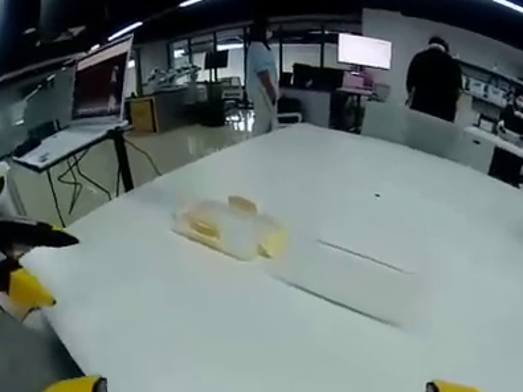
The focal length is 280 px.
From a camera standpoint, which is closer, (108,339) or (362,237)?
(108,339)

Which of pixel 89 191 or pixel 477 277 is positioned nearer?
pixel 477 277

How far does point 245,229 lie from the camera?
1.463 ft

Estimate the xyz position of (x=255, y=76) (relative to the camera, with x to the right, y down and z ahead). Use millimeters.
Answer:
(-64, -1189, 2565)

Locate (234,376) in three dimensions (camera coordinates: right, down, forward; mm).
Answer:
(-26, 170, 223)

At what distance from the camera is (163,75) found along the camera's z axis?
16.698 feet

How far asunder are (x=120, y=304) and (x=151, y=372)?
11.6cm

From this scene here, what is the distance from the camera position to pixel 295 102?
14.469 feet

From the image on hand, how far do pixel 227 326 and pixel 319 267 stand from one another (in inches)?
6.12

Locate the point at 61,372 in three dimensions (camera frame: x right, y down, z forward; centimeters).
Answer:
(-23.5, 18.8, 21.0)

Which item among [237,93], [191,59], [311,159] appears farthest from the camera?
[191,59]

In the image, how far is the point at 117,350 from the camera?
0.793ft

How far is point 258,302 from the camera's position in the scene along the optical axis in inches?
12.36

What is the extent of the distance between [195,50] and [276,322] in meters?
6.45

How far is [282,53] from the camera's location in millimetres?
5286

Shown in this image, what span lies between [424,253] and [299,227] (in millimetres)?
218

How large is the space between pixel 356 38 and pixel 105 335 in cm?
321.2

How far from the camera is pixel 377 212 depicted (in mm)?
519

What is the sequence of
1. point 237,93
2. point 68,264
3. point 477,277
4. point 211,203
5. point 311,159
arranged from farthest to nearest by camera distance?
point 237,93
point 311,159
point 211,203
point 68,264
point 477,277

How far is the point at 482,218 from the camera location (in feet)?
1.70

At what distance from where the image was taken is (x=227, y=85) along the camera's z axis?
524.3 centimetres

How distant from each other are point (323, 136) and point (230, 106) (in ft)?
14.46
